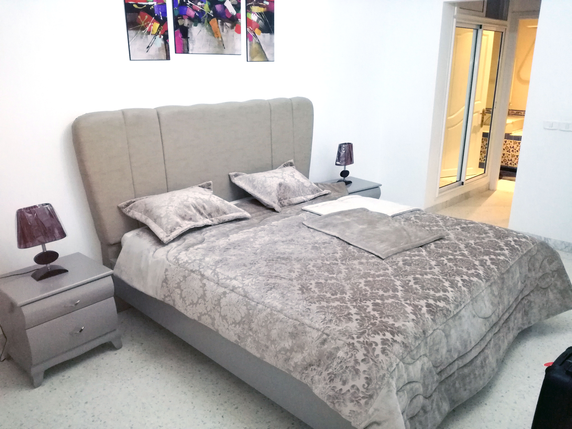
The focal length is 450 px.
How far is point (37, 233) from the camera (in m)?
2.40
